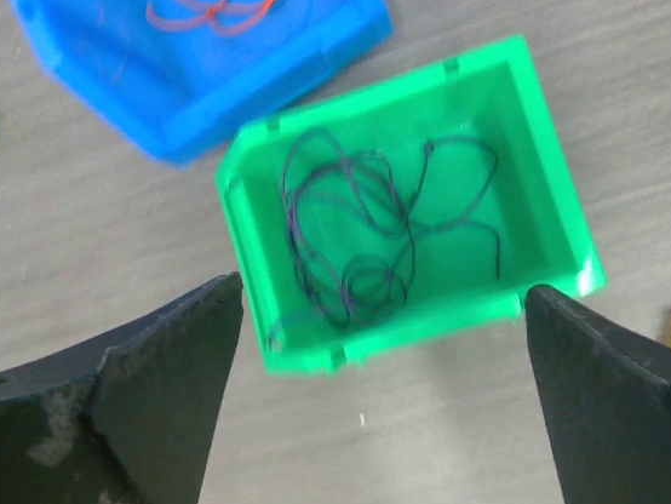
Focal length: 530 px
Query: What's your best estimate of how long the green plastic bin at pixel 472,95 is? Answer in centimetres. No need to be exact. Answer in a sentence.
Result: The span of the green plastic bin at pixel 472,95 along its longest direction is 18 centimetres.
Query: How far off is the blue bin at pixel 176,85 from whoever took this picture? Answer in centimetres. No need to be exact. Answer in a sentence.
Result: Seen from the camera, the blue bin at pixel 176,85 lies at a depth of 34 centimetres.
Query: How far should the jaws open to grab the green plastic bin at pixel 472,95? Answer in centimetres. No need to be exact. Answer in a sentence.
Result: The real-world width of the green plastic bin at pixel 472,95 is close to 12 centimetres.
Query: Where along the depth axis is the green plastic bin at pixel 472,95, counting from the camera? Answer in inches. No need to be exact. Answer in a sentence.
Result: From where the picture was taken, the green plastic bin at pixel 472,95 is about 11 inches away.
